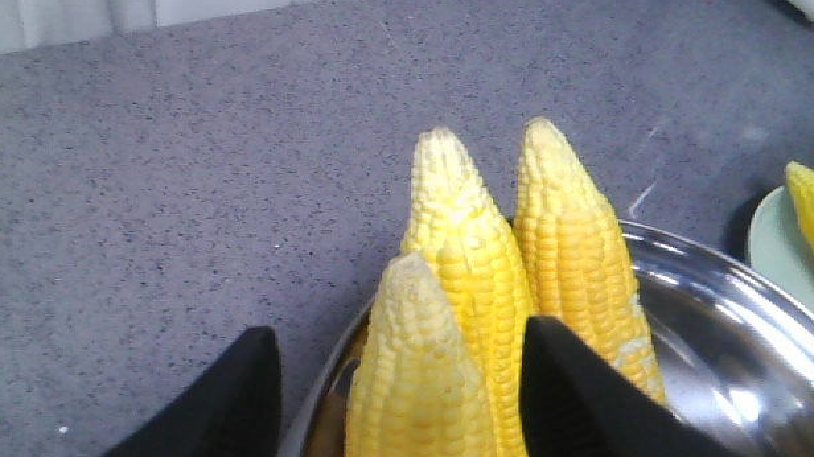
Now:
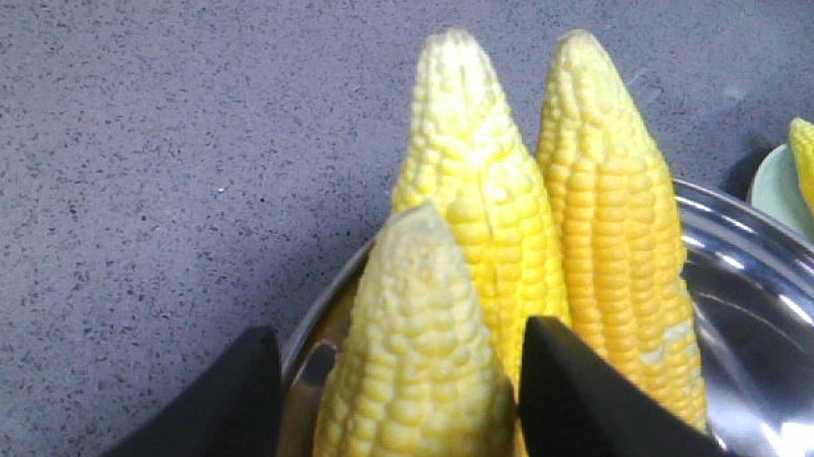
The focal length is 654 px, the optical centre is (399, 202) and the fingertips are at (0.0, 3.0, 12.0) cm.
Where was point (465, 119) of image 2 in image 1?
[447, 190]
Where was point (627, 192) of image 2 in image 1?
[581, 237]
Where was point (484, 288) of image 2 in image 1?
[466, 310]
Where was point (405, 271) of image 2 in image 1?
[399, 295]
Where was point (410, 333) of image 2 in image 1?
[403, 336]
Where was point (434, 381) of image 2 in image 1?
[420, 368]
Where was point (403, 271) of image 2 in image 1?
[398, 295]
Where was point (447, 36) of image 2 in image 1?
[432, 133]
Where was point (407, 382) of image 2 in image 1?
[402, 369]
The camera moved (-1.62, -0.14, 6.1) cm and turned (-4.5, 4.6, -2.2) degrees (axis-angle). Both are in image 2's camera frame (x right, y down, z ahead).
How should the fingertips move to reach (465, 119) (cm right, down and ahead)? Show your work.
Match in image 1: (447, 190)
Lens distortion: small
Without the rotation = (447, 190) rotated by (4.5, -4.6, 2.2) degrees = (396, 139)
Parallax in x = 396 - 465 = -69 px
Pixels from centre = 396 - 399 = -3 px
Depth = (focal length × move right - pixels from centre × move ahead) / parallax = (654 × (-1.62) - (-3) × 6.1) / (-69) = (-1059.48 - (-18.3)) / (-69) = -1041.18 / (-69) = 15.1 cm
Right of the camera = (x - centre x) × depth / focal length = (465 - 399) × 15.1 / 654 = 1.5 cm
Down from the camera = (y - centre y) × depth / focal length = (119 - 202) × 15.1 / 654 = -1.9 cm
Offset = (right, down, depth) - fingertips = (1.5, -1.9, 15.1) - (0.0, 3.0, 12.0) = (1.5, -4.9, 3.1) cm
Would closing now pinch that exact spot? no
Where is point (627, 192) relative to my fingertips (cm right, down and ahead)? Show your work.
Match in image 1: (581, 237)
Lens distortion: small
Without the rotation = (581, 237) rotated by (4.5, -4.6, 2.2) degrees = (525, 191)
Parallax in x = 525 - 627 = -102 px
Pixels from centre = 525 - 399 = 126 px
Depth = (focal length × move right - pixels from centre × move ahead) / parallax = (654 × (-1.62) - 126 × 6.1) / (-102) = (-1059.48 - 768.6) / (-102) = -1828.08 / (-102) = 17.9 cm
Right of the camera = (x - centre x) × depth / focal length = (627 - 399) × 17.9 / 654 = 6.2 cm
Down from the camera = (y - centre y) × depth / focal length = (192 - 202) × 17.9 / 654 = -0.3 cm
Offset = (right, down, depth) - fingertips = (6.2, -0.3, 17.9) - (0.0, 3.0, 12.0) = (6.2, -3.3, 5.9) cm
Would closing now pinch that exact spot? no
